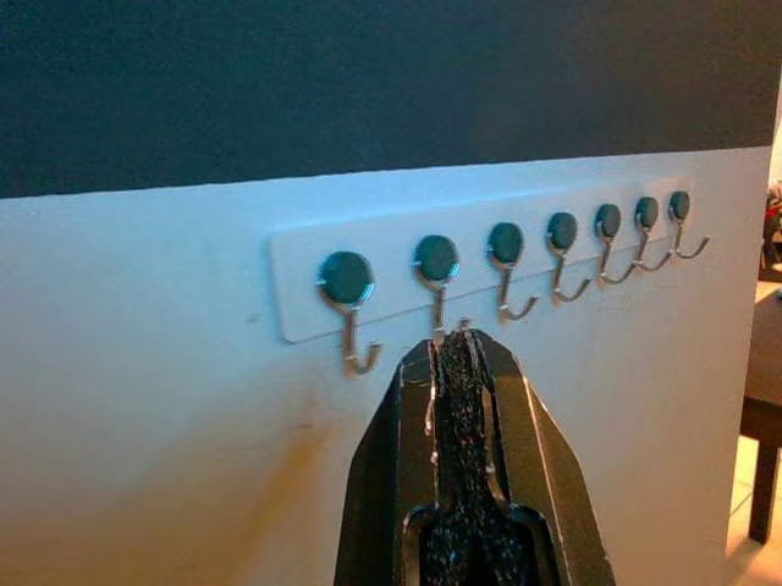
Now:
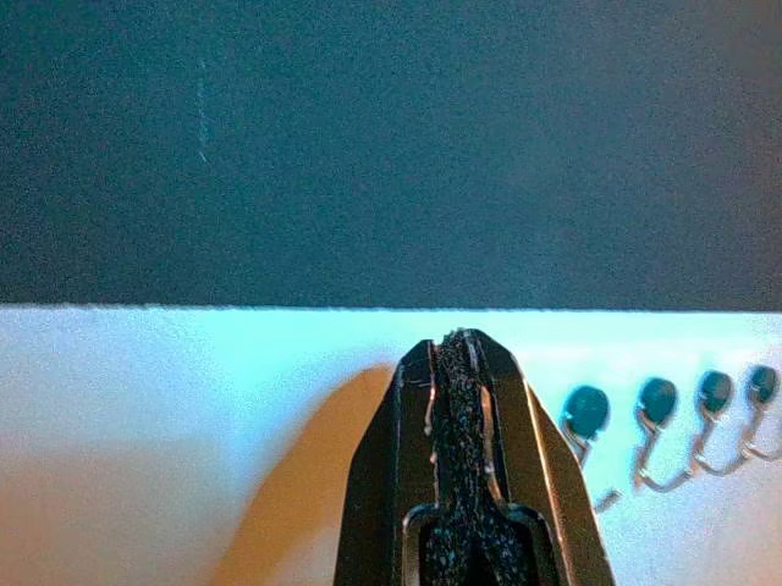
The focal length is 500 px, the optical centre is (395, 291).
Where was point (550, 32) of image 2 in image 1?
out of view
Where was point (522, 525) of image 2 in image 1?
on the gripper
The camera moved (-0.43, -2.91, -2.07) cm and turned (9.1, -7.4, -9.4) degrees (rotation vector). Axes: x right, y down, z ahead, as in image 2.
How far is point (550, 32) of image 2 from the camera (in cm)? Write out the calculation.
Same point in image 1: out of view, so can't triangulate
Depth ≈ 16.1 cm
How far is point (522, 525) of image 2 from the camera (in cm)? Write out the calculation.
Same point in image 1: it moves with the camera, so can't triangulate
Depth ≈ 6.4 cm
